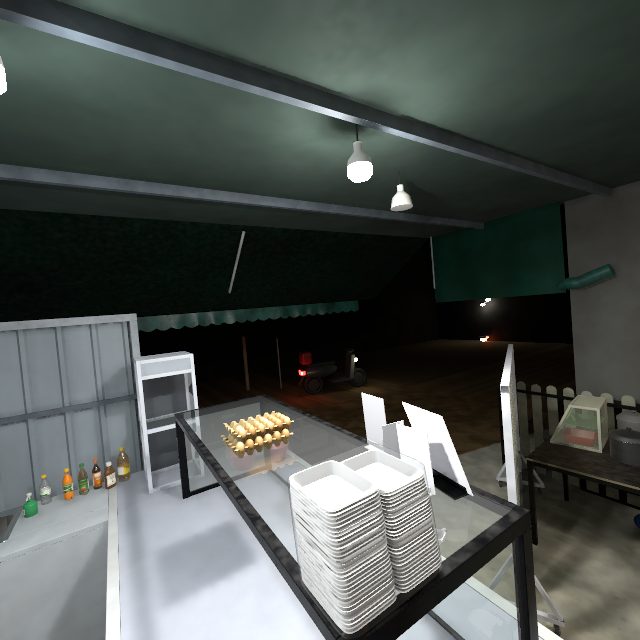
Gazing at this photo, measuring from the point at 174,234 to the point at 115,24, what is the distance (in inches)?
87.45

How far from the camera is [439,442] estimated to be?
3.723ft

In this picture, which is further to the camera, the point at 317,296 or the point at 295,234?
the point at 317,296

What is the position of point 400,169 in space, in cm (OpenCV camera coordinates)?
(54.4, -101.6, 222.7)

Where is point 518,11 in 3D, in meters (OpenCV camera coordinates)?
(0.637, -0.991, 1.059)

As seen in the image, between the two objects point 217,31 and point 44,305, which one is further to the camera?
point 44,305

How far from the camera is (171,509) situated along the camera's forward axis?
2303 millimetres

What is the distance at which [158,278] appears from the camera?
3.46m

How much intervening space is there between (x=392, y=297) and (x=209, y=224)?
45.305ft

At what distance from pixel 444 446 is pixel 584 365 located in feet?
10.47

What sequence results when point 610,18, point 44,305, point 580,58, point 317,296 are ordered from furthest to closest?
point 317,296 → point 44,305 → point 580,58 → point 610,18

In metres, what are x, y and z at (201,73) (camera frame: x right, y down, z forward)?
(-0.401, -0.835, 1.116)

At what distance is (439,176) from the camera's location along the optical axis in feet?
7.91

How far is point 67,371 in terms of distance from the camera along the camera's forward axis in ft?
8.98

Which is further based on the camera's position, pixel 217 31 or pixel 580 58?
pixel 580 58

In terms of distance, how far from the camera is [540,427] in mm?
3691

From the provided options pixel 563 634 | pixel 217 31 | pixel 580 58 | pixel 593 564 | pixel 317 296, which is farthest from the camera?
pixel 317 296

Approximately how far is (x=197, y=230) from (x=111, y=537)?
8.044ft

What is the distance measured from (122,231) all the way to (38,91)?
1.73m

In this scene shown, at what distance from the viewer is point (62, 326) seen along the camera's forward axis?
2.73m

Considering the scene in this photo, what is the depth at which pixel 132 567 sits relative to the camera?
1.78 meters

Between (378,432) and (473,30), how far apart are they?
1.57m

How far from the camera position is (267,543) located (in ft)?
3.18
